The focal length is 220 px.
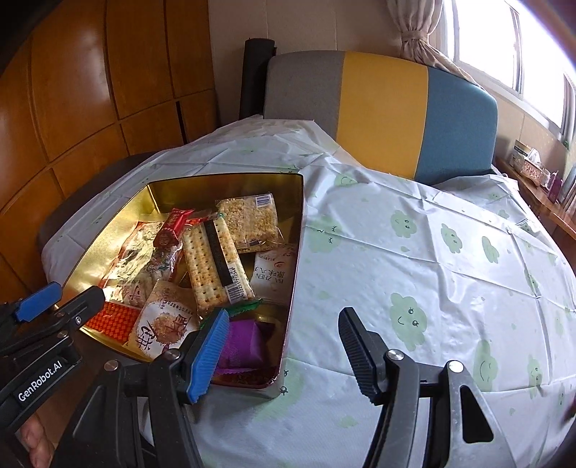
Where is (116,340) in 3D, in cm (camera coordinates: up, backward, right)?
(-9.5, -17.3, -17.7)

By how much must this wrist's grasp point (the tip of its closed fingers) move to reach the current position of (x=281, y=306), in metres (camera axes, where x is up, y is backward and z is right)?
(-0.011, -0.057, -0.002)

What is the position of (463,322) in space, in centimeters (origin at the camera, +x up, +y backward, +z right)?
(-8.2, -18.3, 21.0)

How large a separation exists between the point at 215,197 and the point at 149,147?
3.009 feet

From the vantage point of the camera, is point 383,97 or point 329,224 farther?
point 383,97

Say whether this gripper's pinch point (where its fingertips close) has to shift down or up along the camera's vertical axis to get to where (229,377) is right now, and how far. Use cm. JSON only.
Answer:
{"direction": "down", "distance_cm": 5.3}

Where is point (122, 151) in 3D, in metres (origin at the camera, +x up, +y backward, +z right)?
(0.467, -0.753, -0.745)

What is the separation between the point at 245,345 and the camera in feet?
0.476

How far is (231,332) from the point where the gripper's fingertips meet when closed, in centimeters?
5.4

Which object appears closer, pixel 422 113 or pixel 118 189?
pixel 118 189

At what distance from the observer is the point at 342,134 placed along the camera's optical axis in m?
0.836

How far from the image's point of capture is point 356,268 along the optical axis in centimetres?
24.3

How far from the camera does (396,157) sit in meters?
0.788

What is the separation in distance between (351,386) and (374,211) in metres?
0.258

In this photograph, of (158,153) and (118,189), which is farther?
(158,153)

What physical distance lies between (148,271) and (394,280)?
0.284 metres

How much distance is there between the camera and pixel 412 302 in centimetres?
20.9

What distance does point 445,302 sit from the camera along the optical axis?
204mm

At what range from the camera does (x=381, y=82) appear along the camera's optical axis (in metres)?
0.645

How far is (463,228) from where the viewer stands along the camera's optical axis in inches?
11.74

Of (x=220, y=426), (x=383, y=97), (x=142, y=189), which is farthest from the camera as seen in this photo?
(x=383, y=97)

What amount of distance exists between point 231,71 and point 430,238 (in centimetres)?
147.1

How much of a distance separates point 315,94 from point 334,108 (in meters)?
0.105

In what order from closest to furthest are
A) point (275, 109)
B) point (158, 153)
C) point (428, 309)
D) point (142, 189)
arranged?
point (428, 309) < point (142, 189) < point (158, 153) < point (275, 109)

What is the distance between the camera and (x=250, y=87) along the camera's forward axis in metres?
0.925

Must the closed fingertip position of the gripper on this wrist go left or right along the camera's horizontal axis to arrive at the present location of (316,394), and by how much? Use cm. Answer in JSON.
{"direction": "right", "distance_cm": 2.6}

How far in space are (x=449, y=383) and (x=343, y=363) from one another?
12.8 cm
